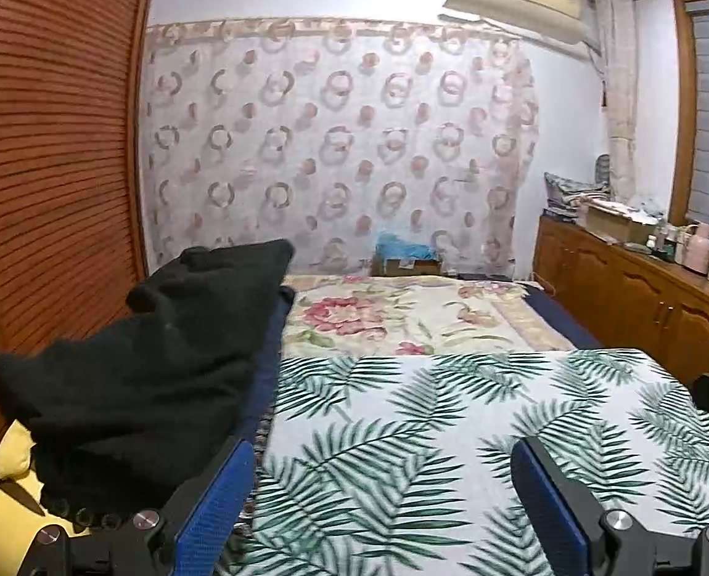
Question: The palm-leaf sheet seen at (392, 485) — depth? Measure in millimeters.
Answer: About 258 millimeters from the camera.

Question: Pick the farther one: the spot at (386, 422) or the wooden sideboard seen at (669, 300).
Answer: Looks like the wooden sideboard seen at (669, 300).

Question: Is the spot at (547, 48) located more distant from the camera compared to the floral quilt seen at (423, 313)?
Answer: Yep.

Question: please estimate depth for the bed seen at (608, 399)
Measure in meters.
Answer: Roughly 0.358 meters from the viewpoint.

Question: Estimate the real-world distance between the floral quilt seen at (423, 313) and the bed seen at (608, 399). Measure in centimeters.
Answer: The distance is about 86.4 centimeters.

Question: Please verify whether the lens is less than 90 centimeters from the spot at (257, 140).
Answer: Nope.

